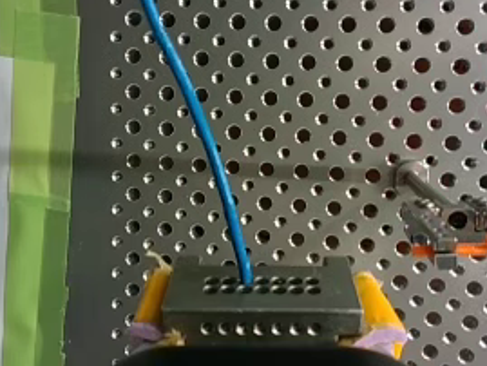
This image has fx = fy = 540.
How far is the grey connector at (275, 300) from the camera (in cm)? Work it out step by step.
True size ≈ 4.1 cm
Endpoints: (163, 302), (359, 300)
Size in pixels = √((359 - 163)² + (302 - 300)²) = 196 px
Distance from the camera = focal length × true size / size in pixels = 540 × 4.1 / 196 = 11.3 cm
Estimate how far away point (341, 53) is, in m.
0.296
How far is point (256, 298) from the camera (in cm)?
11.5
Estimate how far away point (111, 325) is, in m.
0.345
